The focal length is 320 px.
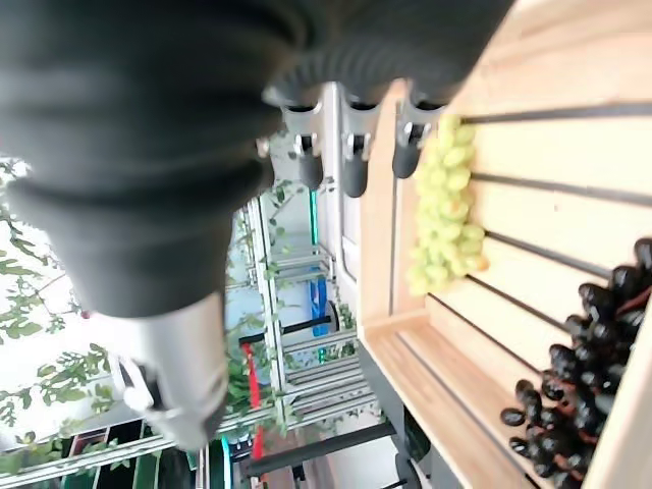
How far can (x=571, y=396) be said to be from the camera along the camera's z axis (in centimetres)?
22.9

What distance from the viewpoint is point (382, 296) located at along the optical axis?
0.467 m

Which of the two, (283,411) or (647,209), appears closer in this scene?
(647,209)

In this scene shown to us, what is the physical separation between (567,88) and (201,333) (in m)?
0.321

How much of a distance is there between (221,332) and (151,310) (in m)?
0.017

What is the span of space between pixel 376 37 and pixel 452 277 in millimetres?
353

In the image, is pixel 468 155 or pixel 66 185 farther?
pixel 468 155

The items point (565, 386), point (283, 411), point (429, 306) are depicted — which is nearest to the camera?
point (565, 386)

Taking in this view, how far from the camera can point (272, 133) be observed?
2.50 inches

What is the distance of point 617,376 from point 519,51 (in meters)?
0.267

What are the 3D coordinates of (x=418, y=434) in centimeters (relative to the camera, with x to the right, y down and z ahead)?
(21.8, 35.4, 65.4)

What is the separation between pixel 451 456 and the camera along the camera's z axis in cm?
28.3

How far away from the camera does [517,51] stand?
281 mm

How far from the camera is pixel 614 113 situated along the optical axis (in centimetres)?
21.8

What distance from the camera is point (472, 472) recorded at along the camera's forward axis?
26.8 centimetres

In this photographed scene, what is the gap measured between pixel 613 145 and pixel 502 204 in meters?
0.105

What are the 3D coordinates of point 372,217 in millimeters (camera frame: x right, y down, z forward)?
(82, -56, 426)

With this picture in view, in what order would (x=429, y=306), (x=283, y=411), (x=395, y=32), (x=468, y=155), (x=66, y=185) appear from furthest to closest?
(x=283, y=411)
(x=429, y=306)
(x=468, y=155)
(x=395, y=32)
(x=66, y=185)

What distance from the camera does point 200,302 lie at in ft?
0.200

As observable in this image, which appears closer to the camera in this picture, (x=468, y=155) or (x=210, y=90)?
(x=210, y=90)

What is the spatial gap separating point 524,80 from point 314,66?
29.2 centimetres

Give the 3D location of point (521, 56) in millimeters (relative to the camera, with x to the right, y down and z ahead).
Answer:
(182, -176, 278)

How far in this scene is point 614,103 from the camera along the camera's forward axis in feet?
0.711
